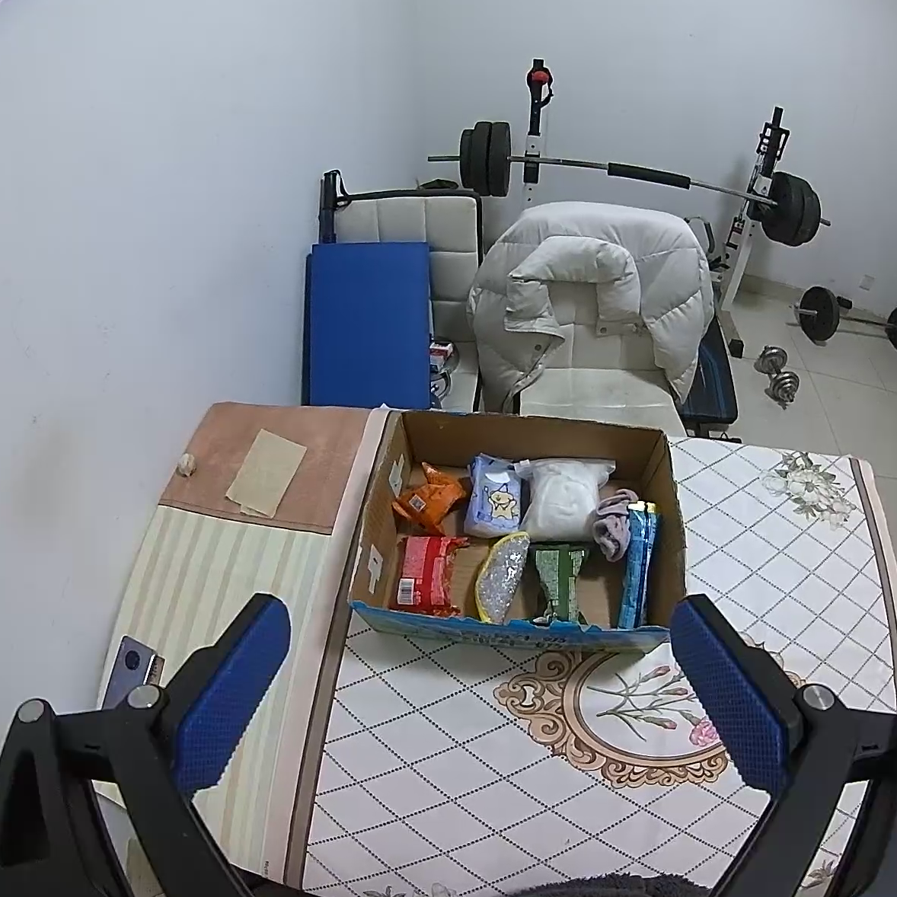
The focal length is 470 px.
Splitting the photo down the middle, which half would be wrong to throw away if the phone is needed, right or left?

left

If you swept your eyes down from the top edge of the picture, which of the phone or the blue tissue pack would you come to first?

the blue tissue pack

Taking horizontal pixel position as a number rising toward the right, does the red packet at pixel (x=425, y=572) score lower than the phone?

no

